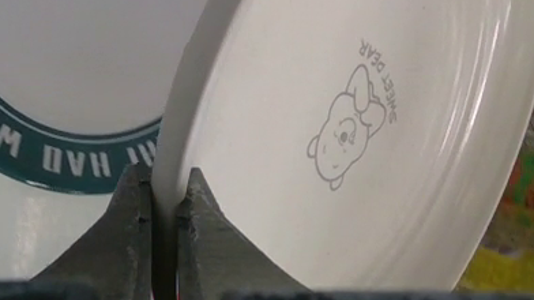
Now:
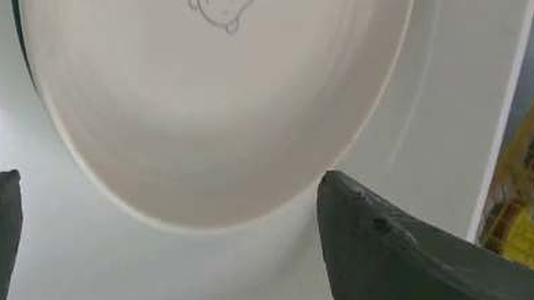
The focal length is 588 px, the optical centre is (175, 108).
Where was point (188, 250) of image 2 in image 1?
hidden
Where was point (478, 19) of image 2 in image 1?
hidden
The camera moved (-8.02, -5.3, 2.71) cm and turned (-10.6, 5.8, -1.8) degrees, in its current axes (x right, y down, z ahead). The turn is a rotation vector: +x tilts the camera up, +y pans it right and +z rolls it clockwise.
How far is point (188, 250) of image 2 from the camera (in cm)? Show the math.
Match in image 1: hidden, so can't triangulate
Depth: about 28.7 cm
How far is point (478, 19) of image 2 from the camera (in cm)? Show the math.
Match in image 1: hidden, so can't triangulate
Depth: about 27.1 cm
